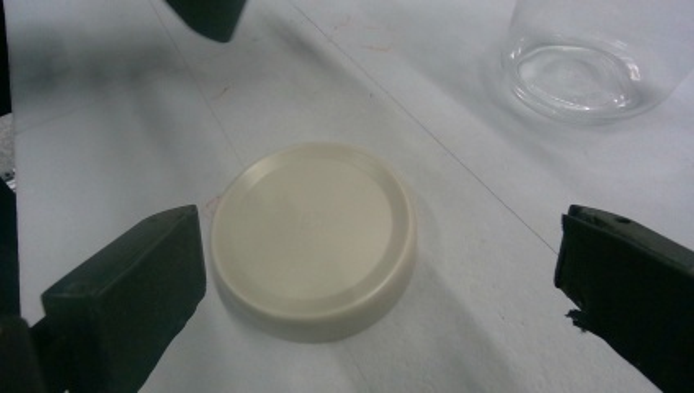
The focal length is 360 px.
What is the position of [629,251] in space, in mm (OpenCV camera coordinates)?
(54, 10, 67)

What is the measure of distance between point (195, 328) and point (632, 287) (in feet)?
0.453

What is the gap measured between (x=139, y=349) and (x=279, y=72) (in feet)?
0.634

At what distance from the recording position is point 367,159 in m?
0.156

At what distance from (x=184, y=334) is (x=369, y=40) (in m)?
0.204

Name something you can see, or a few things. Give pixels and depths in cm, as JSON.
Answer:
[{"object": "lid", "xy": [316, 238], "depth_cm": 13.7}]

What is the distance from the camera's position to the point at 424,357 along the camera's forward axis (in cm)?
12.7

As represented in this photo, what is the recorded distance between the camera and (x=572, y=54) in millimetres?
215

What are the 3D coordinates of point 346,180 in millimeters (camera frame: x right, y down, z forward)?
(0, -6, 151)

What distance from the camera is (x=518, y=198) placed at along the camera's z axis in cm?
16.1

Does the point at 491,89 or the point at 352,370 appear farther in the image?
the point at 491,89

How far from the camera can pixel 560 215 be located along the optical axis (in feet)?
0.509

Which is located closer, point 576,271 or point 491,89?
point 576,271

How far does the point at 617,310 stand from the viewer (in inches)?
2.75

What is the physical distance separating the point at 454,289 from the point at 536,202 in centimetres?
5.8

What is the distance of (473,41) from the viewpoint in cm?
23.0

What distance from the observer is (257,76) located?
0.733 feet

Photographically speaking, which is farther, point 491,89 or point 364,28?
point 364,28
